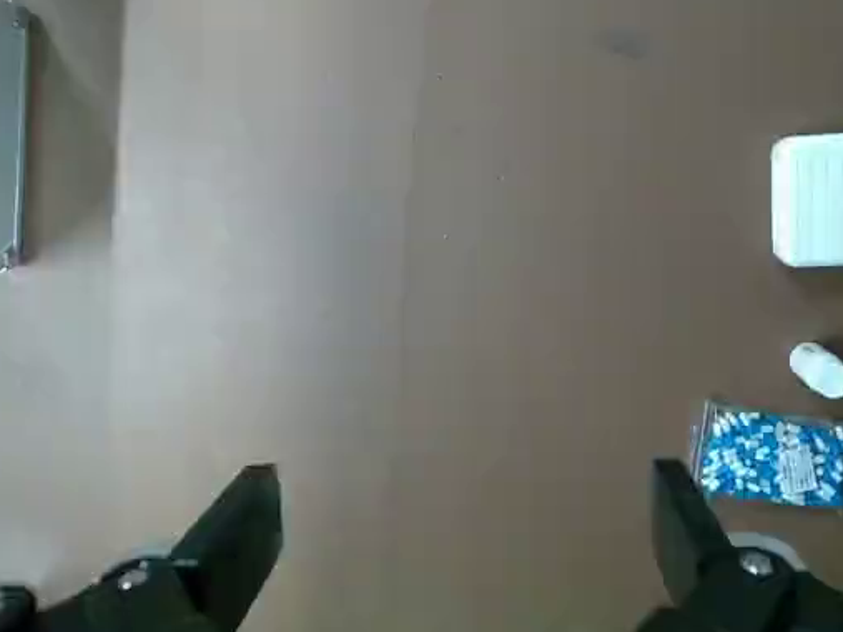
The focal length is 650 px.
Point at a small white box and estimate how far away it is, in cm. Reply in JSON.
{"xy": [827, 197], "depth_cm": 51.7}
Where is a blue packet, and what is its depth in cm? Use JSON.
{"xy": [767, 456], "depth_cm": 57.4}
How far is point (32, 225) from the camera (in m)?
0.612
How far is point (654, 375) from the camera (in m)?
0.582
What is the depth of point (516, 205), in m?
0.574
